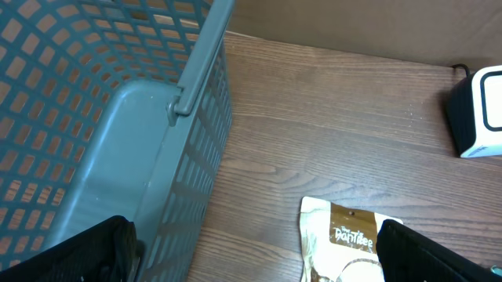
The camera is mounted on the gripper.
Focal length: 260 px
Along the camera's viewing axis, the packet is 36.8 centimetres out.
The horizontal offset in the image from the tool tip to the packet is 12.6 centimetres to the right.
